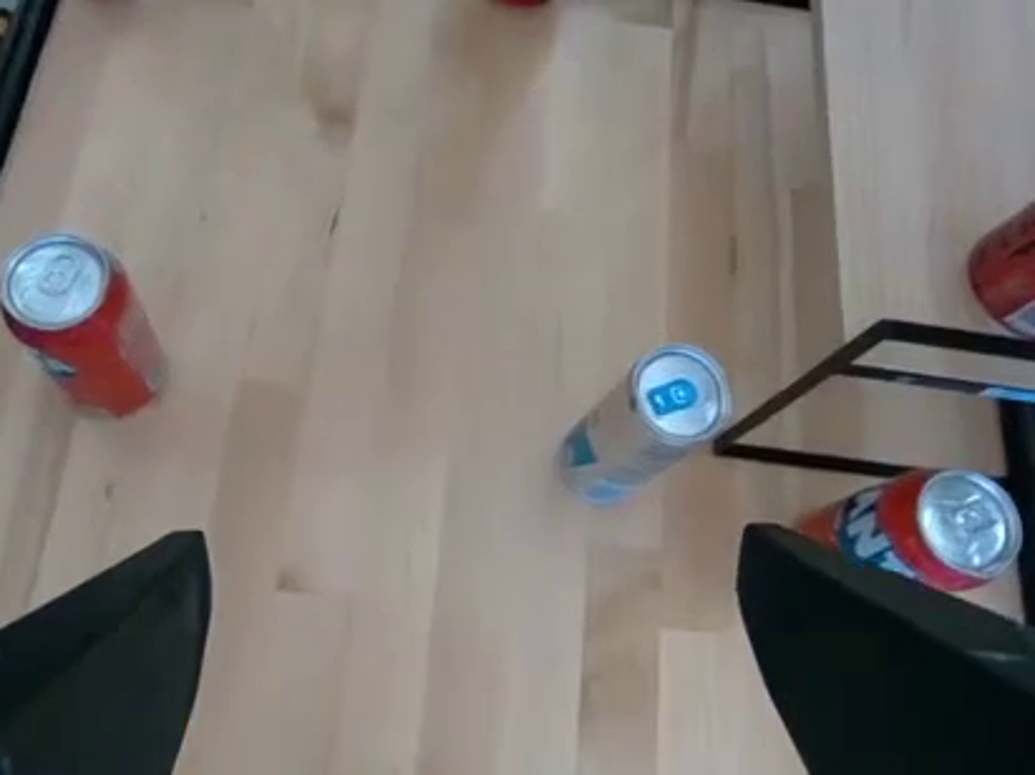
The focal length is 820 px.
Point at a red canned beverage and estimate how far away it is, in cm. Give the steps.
Position in the image: (74, 313)
Opposite edges: (43, 362), (129, 284)
Size in pixels = sqrt((129 - 43)**2 + (362 - 284)**2) = 116 px
True size ~ 5.9 cm
Distance = focal length * true size / size in pixels = 820 * 5.9 / 116 = 41.7 cm
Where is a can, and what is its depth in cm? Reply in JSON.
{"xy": [930, 527], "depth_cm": 40.7}
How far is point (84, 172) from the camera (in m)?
0.568
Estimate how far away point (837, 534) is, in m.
0.464
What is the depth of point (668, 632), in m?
0.501
